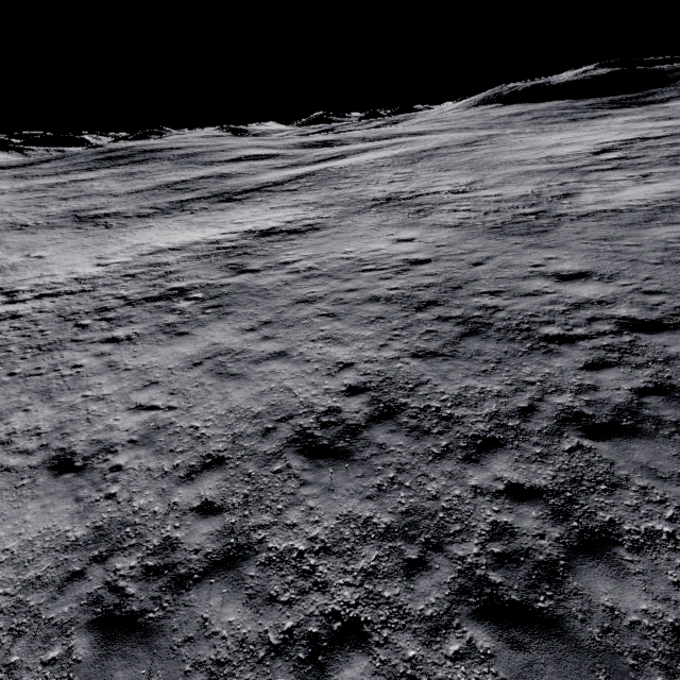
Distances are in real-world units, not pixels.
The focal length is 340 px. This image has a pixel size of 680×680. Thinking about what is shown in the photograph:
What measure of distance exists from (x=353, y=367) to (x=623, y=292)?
853 centimetres

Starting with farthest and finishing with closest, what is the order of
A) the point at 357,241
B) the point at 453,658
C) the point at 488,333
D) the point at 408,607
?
the point at 357,241 > the point at 488,333 > the point at 408,607 > the point at 453,658

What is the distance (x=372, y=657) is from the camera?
4621 millimetres

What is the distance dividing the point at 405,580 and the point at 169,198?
150 ft

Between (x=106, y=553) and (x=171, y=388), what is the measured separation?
176 inches

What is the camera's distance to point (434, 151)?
130ft

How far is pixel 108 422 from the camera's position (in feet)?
29.3

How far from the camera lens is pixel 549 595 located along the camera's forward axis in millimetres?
4898

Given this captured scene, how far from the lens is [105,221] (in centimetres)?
3281

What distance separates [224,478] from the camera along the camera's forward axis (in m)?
7.11

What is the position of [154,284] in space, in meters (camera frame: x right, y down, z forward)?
(-9.48, -2.85, 17.39)

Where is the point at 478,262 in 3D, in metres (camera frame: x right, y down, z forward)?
(5.53, -3.07, 13.55)

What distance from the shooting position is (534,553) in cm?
534

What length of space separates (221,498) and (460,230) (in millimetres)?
15708

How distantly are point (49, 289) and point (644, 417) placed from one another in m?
25.4

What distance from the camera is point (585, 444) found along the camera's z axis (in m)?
6.66

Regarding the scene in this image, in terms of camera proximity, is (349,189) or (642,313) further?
(349,189)

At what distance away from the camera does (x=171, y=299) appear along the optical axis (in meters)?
15.4

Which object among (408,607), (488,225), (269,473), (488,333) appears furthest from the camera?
(488,225)

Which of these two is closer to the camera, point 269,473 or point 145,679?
point 145,679

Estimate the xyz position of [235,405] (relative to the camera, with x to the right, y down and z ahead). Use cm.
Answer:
(-273, 170, 887)

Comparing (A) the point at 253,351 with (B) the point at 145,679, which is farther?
(A) the point at 253,351

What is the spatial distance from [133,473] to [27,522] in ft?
6.52
